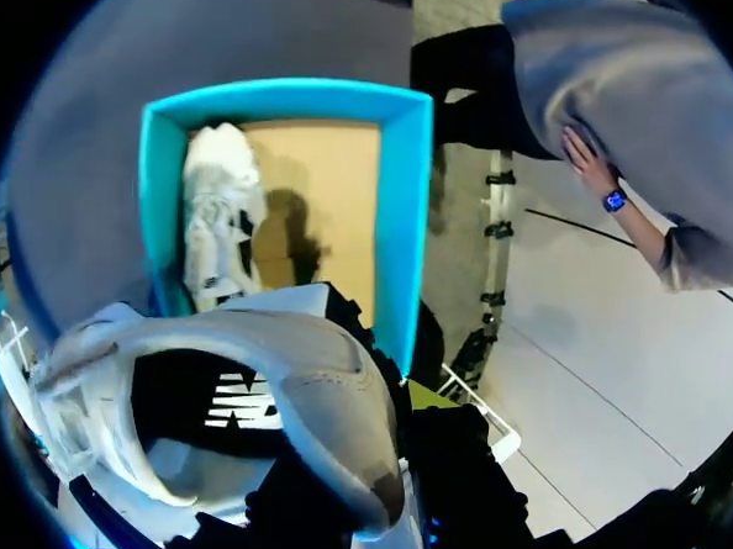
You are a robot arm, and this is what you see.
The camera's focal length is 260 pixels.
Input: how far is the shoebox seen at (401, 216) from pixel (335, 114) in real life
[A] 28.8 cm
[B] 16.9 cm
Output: B
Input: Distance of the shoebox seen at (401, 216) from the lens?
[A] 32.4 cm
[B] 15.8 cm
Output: A
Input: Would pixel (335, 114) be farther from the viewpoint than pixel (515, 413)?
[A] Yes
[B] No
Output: B
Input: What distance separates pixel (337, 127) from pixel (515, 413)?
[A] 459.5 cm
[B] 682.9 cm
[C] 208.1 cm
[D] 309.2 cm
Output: C
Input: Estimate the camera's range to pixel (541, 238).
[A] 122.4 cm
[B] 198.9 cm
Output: A
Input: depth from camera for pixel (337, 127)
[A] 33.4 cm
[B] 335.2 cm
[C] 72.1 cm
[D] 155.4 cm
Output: A
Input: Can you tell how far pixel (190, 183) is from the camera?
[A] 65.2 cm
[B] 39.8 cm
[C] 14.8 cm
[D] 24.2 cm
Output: D
